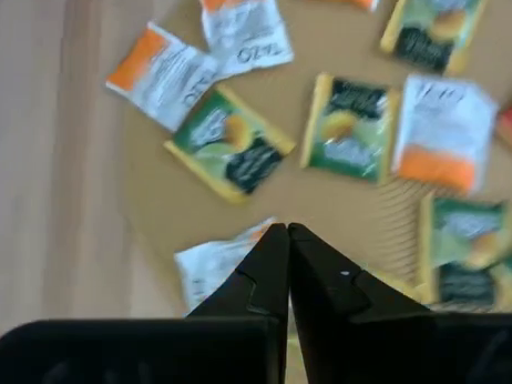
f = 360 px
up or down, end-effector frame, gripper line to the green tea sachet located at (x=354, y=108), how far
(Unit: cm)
Up by 1.2 centimetres
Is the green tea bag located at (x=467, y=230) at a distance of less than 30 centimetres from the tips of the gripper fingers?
Yes
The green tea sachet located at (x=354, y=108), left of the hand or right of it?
Right
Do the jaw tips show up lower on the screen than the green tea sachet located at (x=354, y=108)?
Yes
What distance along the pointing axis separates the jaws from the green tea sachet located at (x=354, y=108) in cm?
~18.1 centimetres
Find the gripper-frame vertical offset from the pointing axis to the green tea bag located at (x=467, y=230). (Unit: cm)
Down by 6.6 centimetres
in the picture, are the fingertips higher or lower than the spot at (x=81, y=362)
Higher
